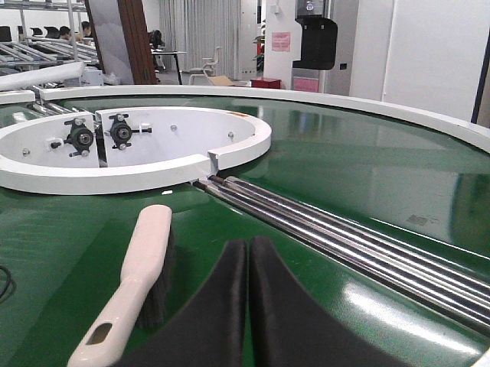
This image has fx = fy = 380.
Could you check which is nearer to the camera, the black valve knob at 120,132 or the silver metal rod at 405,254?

the silver metal rod

